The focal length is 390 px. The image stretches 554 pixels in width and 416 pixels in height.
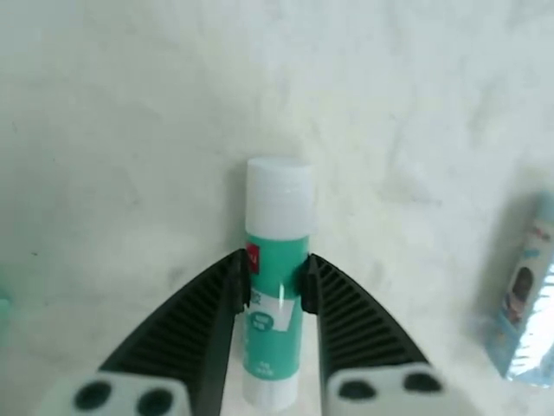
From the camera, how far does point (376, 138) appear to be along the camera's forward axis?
12.8cm

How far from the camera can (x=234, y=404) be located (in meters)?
0.169

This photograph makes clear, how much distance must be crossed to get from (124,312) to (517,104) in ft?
0.508

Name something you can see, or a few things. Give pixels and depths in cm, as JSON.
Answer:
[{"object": "glue stick", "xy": [278, 213], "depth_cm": 12.1}, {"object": "blue packet", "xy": [525, 294], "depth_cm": 13.7}]

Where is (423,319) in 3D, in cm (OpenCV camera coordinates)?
(5.2, 4.2, 14.8)

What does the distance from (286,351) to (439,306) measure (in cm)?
5.9

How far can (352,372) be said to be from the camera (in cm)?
8.1

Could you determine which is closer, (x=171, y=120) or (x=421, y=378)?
(x=421, y=378)

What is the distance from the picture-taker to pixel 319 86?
123 millimetres

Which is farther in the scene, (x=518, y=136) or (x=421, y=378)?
(x=518, y=136)

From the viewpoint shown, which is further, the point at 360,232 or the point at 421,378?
the point at 360,232

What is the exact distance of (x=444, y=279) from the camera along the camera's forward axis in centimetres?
14.2

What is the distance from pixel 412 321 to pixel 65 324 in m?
0.133

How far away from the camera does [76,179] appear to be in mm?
134

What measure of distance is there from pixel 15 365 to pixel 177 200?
0.326ft

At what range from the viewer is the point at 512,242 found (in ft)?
0.454

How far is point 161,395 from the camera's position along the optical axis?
73mm

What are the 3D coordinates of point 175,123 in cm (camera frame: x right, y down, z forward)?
(-3.7, -2.8, 12.8)
